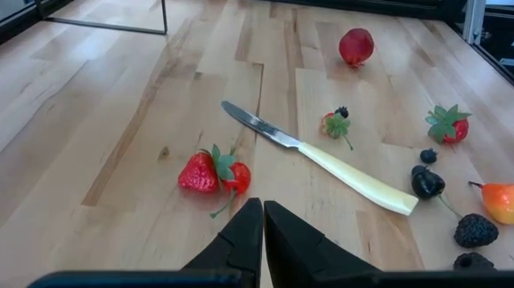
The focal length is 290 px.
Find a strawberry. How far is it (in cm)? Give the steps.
Location: (449, 121)
Edges: (448, 109), (448, 142)
Apparent span = 142 - 109 = 33 px
Actual span ≈ 3.5 cm
Distance from the camera = focal length * actual span / apparent span = 290 * 3.5 / 33 = 30.8 cm
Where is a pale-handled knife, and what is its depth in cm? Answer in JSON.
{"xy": [393, 199], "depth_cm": 23.4}
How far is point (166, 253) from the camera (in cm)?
20.1
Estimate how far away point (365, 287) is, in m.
0.038
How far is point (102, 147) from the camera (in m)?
0.268
